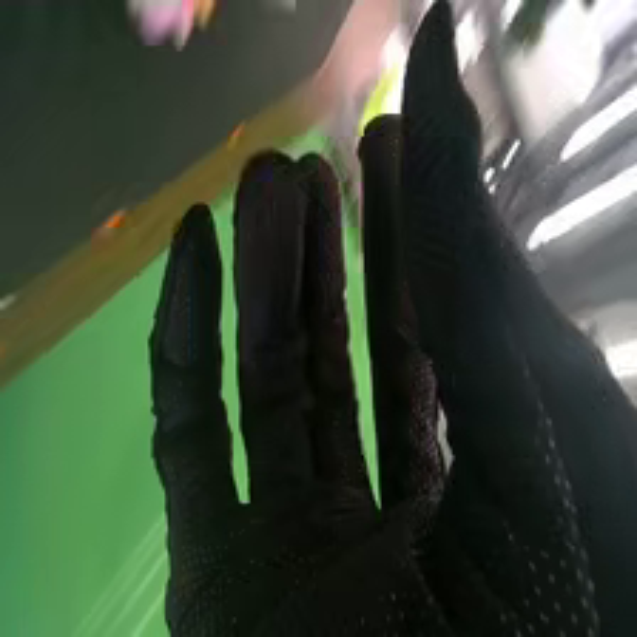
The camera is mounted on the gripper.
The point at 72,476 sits 97.5 centimeters from the camera.
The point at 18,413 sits 92.1 centimeters from the camera.
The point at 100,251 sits 32.9 centimeters from the camera.
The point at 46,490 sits 94.2 centimeters from the camera.
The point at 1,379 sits 33.6 centimeters from the camera.
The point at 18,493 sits 90.9 centimeters from the camera.
